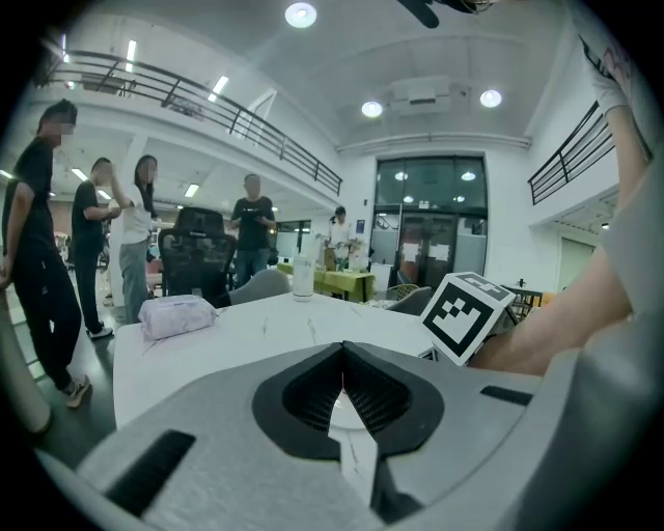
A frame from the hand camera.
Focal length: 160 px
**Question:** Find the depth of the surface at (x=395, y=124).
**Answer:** 147.7 inches

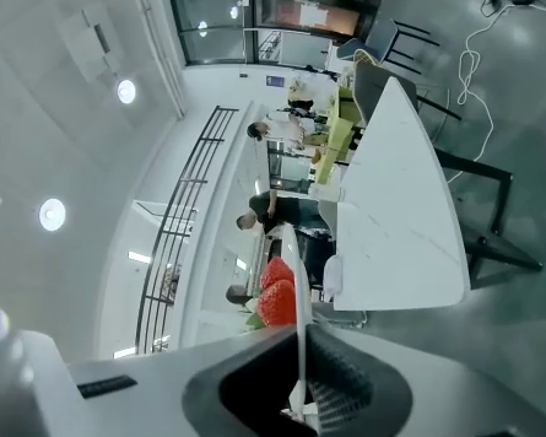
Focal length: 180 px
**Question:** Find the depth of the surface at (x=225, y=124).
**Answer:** 206.3 inches

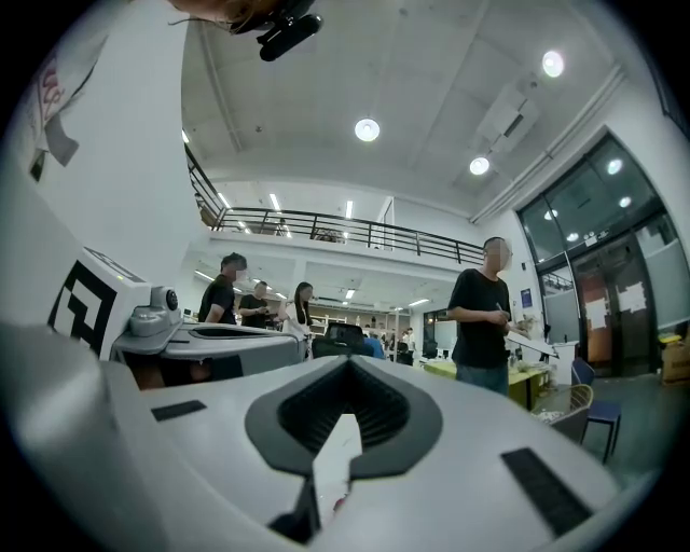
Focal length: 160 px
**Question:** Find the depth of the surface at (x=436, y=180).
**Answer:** 177.7 inches

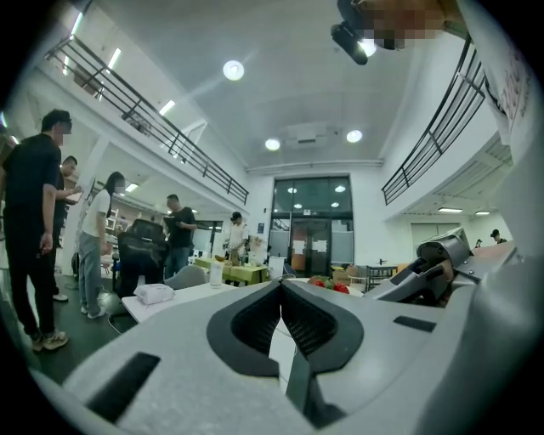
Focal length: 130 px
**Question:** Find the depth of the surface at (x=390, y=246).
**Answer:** 159.8 inches

